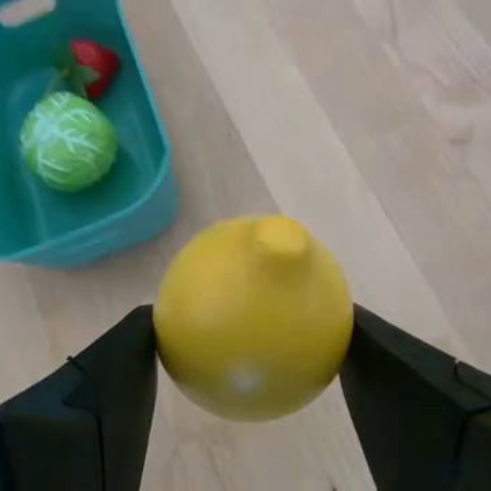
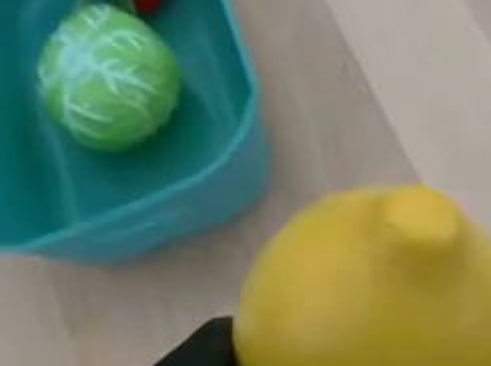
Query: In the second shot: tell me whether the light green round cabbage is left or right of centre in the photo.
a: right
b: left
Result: b
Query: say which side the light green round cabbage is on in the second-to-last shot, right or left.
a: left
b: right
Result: a
